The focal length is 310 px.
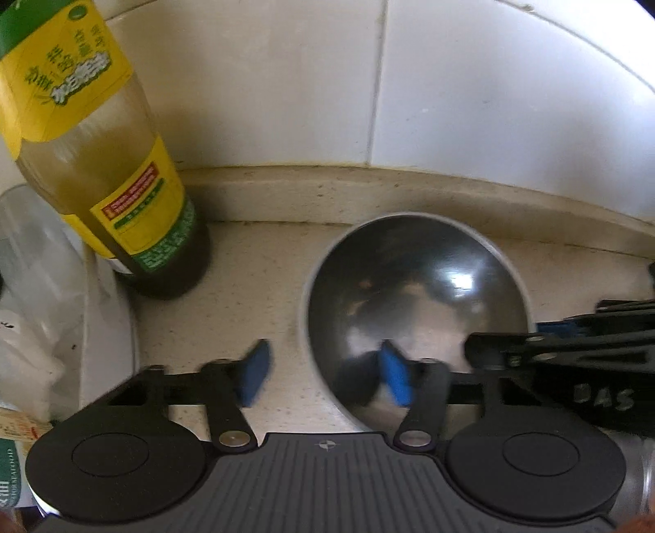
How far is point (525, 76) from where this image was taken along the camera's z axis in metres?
0.12

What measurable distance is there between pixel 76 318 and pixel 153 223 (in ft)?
0.24

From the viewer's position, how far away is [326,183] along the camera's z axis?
0.19 meters

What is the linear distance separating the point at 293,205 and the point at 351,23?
12.7 centimetres

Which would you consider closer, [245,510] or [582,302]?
[245,510]

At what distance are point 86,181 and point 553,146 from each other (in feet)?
0.87

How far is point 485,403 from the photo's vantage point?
70mm

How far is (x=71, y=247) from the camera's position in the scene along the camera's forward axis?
137 millimetres

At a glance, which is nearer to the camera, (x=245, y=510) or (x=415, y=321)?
(x=245, y=510)

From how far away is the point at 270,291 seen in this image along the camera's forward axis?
199 mm

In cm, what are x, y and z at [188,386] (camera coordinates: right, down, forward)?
(-4.3, 3.3, 8.2)

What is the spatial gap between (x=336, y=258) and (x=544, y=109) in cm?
15.8

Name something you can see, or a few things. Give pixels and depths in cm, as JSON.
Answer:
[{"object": "white tiled wall", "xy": [491, 103], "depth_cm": 13.7}]

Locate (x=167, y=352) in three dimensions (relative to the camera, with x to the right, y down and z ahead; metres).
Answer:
(-0.107, 0.050, 0.177)

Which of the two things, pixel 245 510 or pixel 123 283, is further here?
pixel 123 283

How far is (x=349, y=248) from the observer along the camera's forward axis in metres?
0.15

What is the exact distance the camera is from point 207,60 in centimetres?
12.3

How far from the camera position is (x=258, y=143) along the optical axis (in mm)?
177
